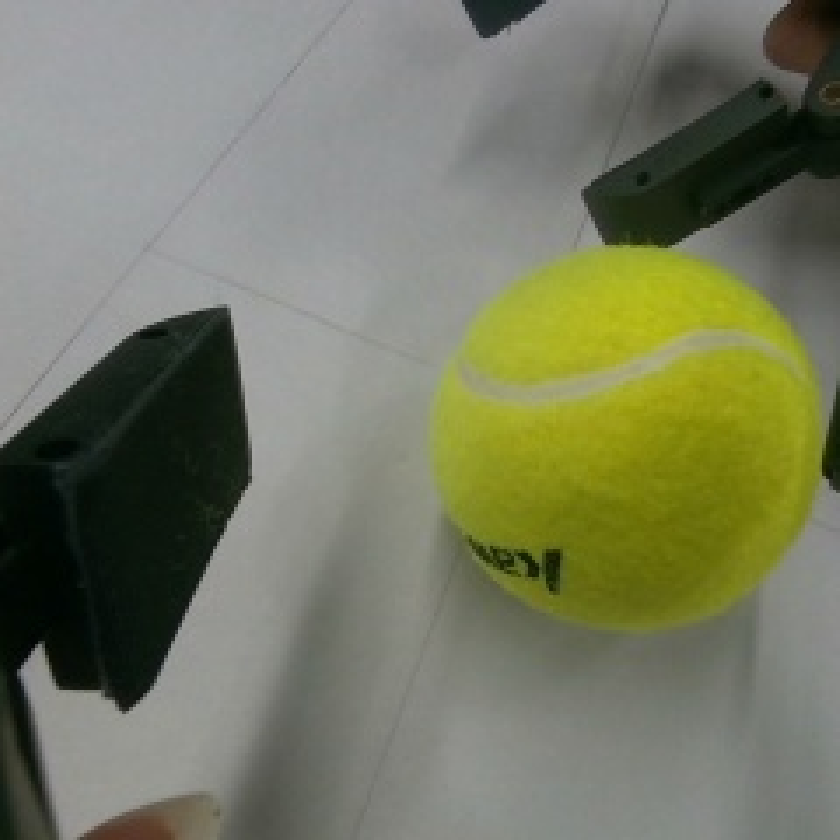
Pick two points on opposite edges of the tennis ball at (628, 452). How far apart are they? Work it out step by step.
Physical span ≈ 6.1 cm
Endpoints: (628, 246), (628, 628)
Apparent span = 628 − 246 = 382 px
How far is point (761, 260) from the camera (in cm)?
21.8
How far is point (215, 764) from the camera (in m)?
0.127
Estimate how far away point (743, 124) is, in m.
0.145
